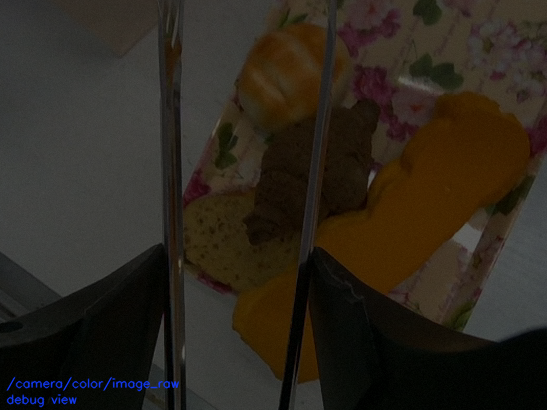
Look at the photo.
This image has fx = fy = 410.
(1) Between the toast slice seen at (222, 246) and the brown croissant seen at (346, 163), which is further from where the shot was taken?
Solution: The toast slice, by depth.
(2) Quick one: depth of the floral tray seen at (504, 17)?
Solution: Close to 0.290 meters.
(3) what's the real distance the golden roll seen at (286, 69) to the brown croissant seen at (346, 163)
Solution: Around 0.076 meters, point to point.
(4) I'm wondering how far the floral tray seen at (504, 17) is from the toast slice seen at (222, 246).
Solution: Straight line: 0.253 meters.
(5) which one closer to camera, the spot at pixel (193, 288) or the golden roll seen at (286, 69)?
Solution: Closer: the golden roll seen at (286, 69)
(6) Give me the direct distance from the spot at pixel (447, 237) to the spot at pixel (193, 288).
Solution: The distance is about 0.188 meters.
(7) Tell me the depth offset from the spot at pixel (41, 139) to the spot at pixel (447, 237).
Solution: Around -0.116 meters, I think.
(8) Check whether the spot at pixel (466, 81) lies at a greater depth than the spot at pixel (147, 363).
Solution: yep
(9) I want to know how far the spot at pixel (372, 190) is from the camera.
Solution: Close to 0.263 meters.
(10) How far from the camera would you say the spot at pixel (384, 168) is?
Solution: Roughly 0.268 meters from the viewpoint.
